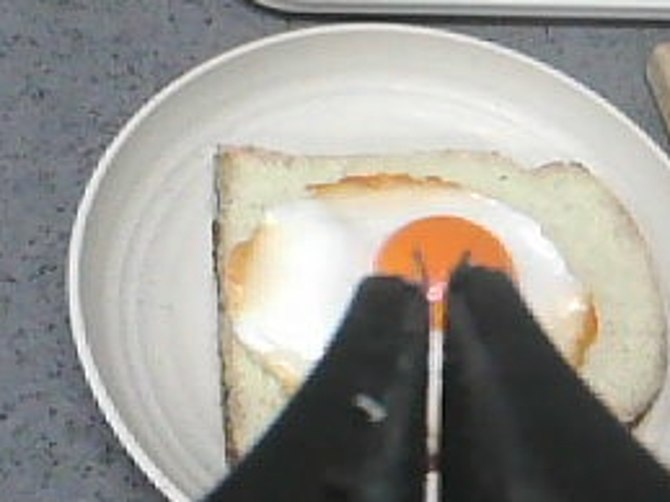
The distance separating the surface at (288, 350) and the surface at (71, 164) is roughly 10.7 centimetres.
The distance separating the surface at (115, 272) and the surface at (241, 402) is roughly 5.6 centimetres.
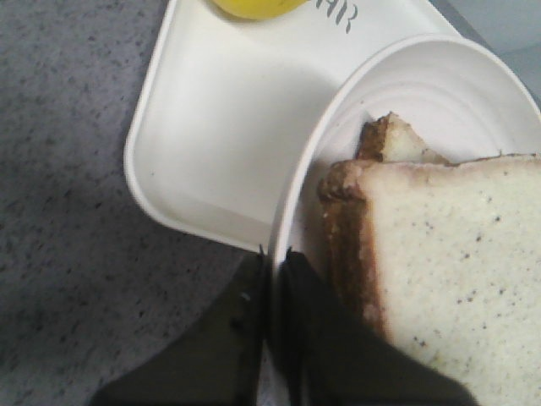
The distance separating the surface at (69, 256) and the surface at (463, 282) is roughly 15.5 centimetres.
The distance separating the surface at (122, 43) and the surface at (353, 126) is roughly 12.5 centimetres.
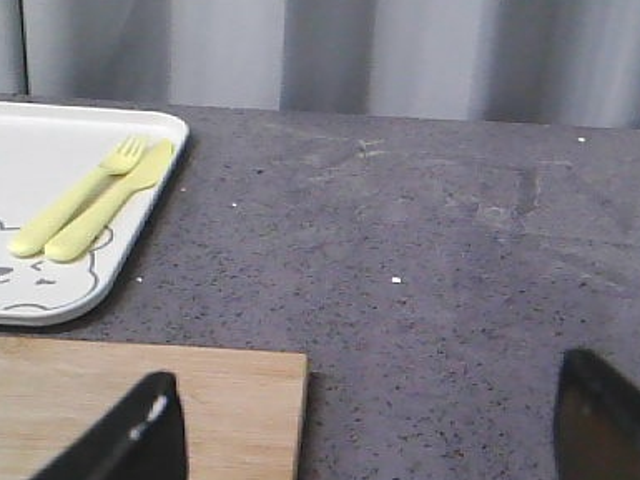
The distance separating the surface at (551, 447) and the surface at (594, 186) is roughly 27.9 centimetres.
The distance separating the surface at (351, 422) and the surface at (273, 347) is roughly 6.8 centimetres.
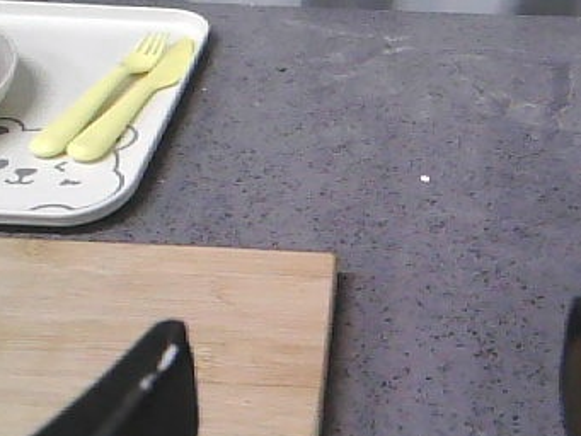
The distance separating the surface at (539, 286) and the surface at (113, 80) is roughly 31.7 centimetres.
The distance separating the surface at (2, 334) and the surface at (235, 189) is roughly 15.6 centimetres.
